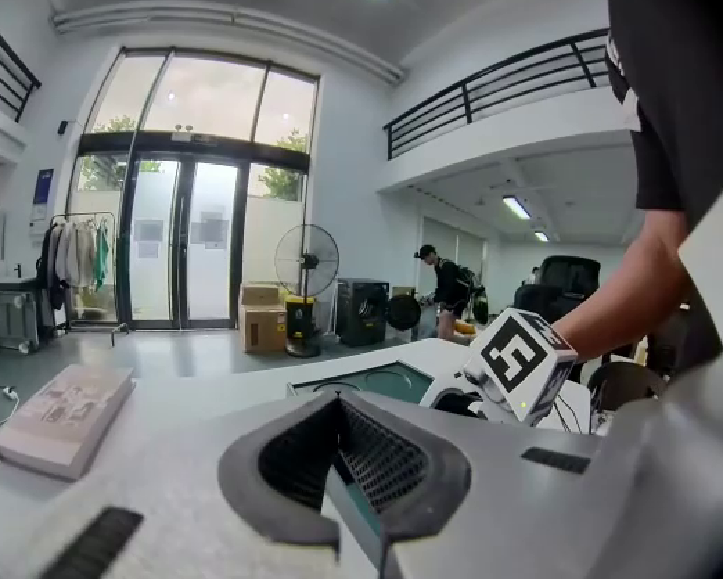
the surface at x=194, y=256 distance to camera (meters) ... 2.27
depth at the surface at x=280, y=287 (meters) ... 2.96
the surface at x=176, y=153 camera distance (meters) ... 1.84
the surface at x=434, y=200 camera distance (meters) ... 4.40
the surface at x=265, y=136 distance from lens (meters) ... 2.53
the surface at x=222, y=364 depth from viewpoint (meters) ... 1.76
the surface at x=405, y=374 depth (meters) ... 0.40
